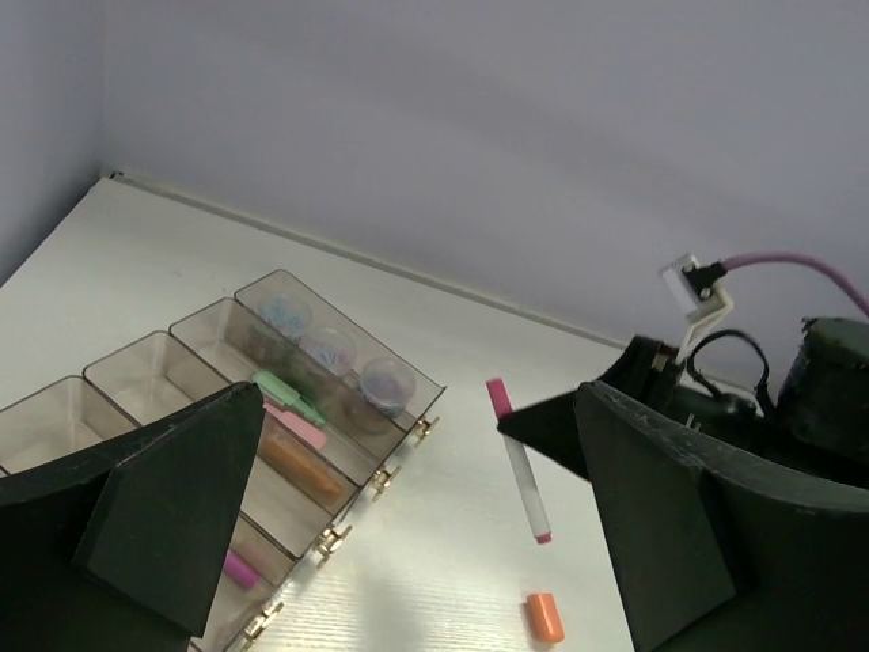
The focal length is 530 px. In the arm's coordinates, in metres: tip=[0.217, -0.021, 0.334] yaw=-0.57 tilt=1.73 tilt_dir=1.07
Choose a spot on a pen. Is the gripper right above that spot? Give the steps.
Pen: at (520, 469)
Where the gripper would land: below the image
Offset right in the image ≈ 0.135 m
Offset up in the image ≈ 0.109 m
Image right, in the arm's axes = (cos(yaw), sin(yaw)) = (cos(-0.57), sin(-0.57)) = (0.842, -0.540)
Image up, in the arm's axes = (-sin(yaw), cos(yaw)) = (0.540, 0.842)
Move = offset right × image right + offset up × image up = 0.135 × (0.842, -0.540) + 0.109 × (0.540, 0.842) = (0.173, 0.019) m
New position = tip + move = (0.217, -0.021) + (0.173, 0.019) = (0.390, -0.002) m
Distance to move = √(0.173² + 0.019²) = 0.174 m
Lined up (within 0.02 m)? 0.174 ≥ 0.02, so no
